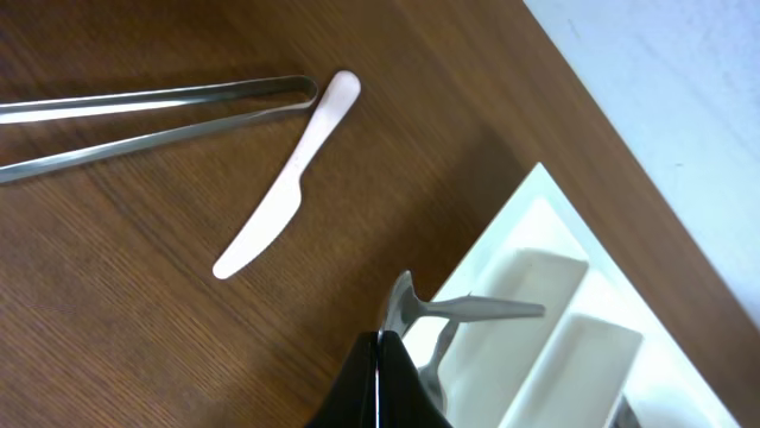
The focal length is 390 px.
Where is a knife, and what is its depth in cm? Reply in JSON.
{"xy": [267, 221], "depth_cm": 25.5}
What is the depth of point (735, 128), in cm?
36.6
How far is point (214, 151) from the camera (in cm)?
24.9
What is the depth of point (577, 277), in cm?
30.9
